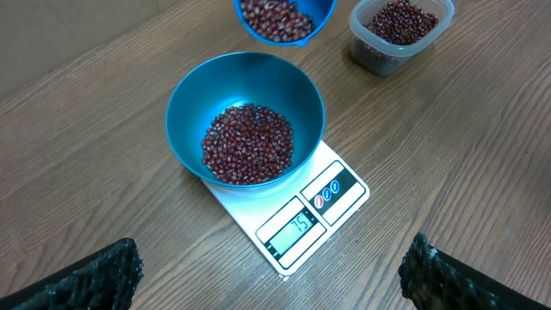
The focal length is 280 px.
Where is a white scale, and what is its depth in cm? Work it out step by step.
Location: (289, 212)
Edge pixels: (244, 230), (334, 152)
Apparent size = √((334 - 244)² + (230 - 152)²) = 119 px
True size ≈ 15.1 cm
Depth = focal length × true size / apparent size = 280 × 15.1 / 119 = 35.5 cm
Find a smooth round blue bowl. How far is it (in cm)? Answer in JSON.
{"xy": [244, 77], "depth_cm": 35.7}
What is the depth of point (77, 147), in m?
0.386
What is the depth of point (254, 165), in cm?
32.1
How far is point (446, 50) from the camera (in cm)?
48.2
